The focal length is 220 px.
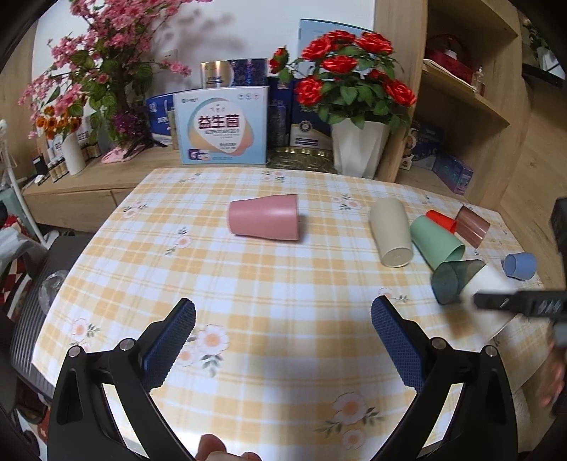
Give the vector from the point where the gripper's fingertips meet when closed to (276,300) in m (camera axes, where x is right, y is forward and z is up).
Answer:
(-0.007, 0.138, -0.048)

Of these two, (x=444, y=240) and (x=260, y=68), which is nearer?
(x=444, y=240)

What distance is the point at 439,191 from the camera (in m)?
0.617

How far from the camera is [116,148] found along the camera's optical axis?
732 mm

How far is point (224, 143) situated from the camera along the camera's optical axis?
584 millimetres

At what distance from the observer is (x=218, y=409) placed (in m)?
0.162

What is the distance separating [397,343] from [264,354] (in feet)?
0.570

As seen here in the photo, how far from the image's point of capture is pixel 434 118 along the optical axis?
65.8 cm

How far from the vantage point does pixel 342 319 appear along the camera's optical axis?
0.251 m

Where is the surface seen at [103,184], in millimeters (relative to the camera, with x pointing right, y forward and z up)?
(-623, 557, 177)

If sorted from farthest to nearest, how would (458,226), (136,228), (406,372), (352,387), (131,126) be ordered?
(131,126)
(458,226)
(136,228)
(352,387)
(406,372)

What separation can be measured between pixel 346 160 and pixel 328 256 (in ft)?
1.112

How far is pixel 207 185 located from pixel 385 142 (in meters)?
0.466

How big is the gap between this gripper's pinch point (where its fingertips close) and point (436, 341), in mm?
92

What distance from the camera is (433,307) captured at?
0.259m

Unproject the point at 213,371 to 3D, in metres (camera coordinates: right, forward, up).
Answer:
(-0.074, 0.193, -0.145)

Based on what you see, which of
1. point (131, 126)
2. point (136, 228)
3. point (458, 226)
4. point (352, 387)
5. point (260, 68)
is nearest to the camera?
point (352, 387)

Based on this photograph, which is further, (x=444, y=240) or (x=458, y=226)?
(x=458, y=226)

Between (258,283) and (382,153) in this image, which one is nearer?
(258,283)

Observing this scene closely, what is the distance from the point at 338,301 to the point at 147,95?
106.7 centimetres

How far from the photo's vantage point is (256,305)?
261 millimetres

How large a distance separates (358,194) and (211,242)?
340 millimetres

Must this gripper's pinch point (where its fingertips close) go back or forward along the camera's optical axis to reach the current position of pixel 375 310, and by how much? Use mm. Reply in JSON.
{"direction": "back", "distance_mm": 25}

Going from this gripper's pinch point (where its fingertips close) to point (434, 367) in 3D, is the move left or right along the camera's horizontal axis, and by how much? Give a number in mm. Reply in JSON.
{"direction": "right", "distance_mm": 54}

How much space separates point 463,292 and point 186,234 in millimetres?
444

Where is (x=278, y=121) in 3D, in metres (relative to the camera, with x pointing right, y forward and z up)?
(-0.012, 0.660, 0.381)

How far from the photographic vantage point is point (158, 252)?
0.312 m
